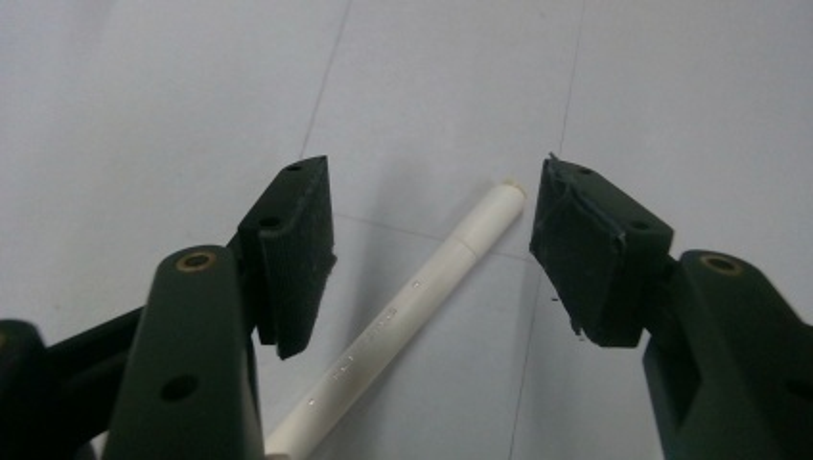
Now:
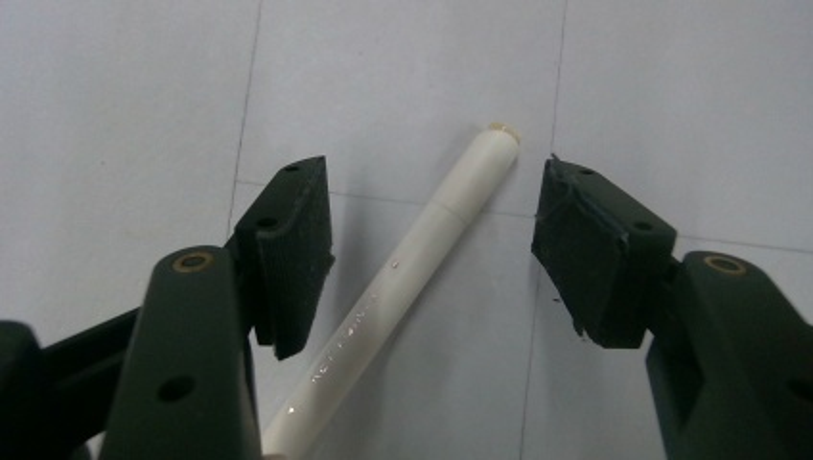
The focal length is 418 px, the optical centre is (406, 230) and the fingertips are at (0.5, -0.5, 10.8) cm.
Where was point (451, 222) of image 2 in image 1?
[465, 254]
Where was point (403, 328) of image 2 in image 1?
[414, 344]
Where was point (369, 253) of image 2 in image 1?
[392, 276]
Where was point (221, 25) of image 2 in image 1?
[294, 79]
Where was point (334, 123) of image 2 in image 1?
[375, 166]
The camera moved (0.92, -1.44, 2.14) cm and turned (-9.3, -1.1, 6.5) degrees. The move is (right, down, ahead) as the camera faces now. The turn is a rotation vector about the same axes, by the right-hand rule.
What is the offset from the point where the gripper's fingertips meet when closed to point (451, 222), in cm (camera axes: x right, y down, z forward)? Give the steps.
Same point in image 1: (465, 254)
Lens distortion: small
Corrected for the turn = (465, 254) rotated by (9.3, 1.1, -6.5) degrees = (472, 179)
Shift in y = 179 - 222 = -43 px
Pixels from centre = 179 - 230 = -51 px
Depth = (focal length * move down - pixels from centre * move ahead) / shift = (418 * (-1.44) - (-51) * 2.14) / (-43) = (-601.92 - (-109.14)) / (-43) = -492.78 / (-43) = 11.5 cm
Right of the camera = (x - centre x) * depth / focal length = (451 - 406) * 11.5 / 418 = 1.2 cm
Down from the camera = (y - centre y) * depth / focal length = (222 - 230) * 11.5 / 418 = -0.2 cm
Offset = (right, down, depth) - fingertips = (1.2, -0.2, 11.5) - (0.5, -0.5, 10.8) = (0.7, 0.3, 0.7) cm
Between the fingers? maybe
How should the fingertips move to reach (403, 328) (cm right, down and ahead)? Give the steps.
Same point in image 1: (414, 344)
Lens distortion: small
Corrected for the turn = (414, 344) rotated by (9.3, 1.1, -6.5) degrees = (430, 272)
Shift in y = 272 - 328 = -56 px
Pixels from centre = 272 - 230 = 42 px
Depth = (focal length * move down - pixels from centre * move ahead) / shift = (418 * (-1.44) - 42 * 2.14) / (-56) = (-601.92 - 89.88) / (-56) = -691.8 / (-56) = 12.4 cm
Right of the camera = (x - centre x) * depth / focal length = (403 - 406) * 12.4 / 418 = -0.1 cm
Down from the camera = (y - centre y) * depth / focal length = (328 - 230) * 12.4 / 418 = 2.9 cm
Offset = (right, down, depth) - fingertips = (-0.1, 2.9, 12.4) - (0.5, -0.5, 10.8) = (-0.6, 3.4, 1.6) cm
Between the fingers? no
